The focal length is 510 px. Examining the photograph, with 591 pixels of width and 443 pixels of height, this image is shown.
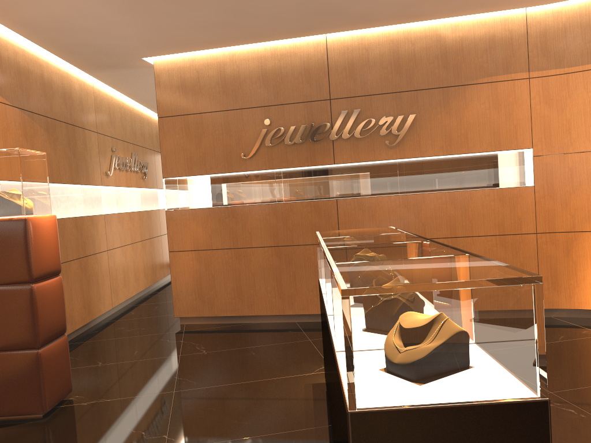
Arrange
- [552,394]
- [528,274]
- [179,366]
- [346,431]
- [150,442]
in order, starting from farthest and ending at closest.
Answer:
1. [179,366]
2. [552,394]
3. [150,442]
4. [346,431]
5. [528,274]

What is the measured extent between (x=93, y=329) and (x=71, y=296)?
27.2 inches

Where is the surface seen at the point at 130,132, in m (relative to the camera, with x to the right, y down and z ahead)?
(-2.78, -1.49, 8.60)

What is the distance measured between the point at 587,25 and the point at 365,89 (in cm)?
232

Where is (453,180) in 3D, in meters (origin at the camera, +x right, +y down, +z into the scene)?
(1.75, -0.45, 5.68)

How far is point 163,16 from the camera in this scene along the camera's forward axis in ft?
16.0

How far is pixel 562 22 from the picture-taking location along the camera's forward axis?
210 inches

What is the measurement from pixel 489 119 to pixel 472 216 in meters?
1.07

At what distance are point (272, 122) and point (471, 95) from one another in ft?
7.38

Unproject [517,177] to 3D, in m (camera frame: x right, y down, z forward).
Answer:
(2.41, -0.48, 5.55)

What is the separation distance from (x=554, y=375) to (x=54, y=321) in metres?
3.88

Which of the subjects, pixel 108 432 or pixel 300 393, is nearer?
pixel 108 432

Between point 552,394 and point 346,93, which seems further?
point 346,93

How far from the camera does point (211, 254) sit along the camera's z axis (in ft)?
20.6

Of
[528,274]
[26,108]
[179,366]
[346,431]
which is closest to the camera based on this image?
[528,274]

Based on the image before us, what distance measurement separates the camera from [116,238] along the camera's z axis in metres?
7.65

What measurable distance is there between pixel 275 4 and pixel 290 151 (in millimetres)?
1740

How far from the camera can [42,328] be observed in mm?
3795

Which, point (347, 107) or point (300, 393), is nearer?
point (300, 393)

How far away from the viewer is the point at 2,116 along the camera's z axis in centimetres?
487

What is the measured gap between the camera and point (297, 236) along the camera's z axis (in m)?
6.06

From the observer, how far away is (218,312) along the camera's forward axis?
6311 millimetres

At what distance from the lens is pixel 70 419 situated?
374 cm
